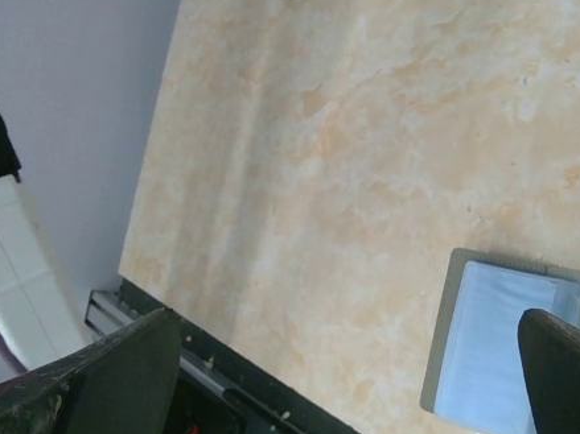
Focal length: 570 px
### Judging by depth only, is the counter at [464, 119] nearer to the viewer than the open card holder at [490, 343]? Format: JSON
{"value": false}

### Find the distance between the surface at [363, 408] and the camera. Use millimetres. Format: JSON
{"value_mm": 409}

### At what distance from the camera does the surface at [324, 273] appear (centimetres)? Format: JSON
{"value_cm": 46.7}

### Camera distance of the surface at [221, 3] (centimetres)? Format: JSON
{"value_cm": 68.0}

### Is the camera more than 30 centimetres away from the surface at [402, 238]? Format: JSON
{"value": true}

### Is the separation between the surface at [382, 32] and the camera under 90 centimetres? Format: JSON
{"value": true}

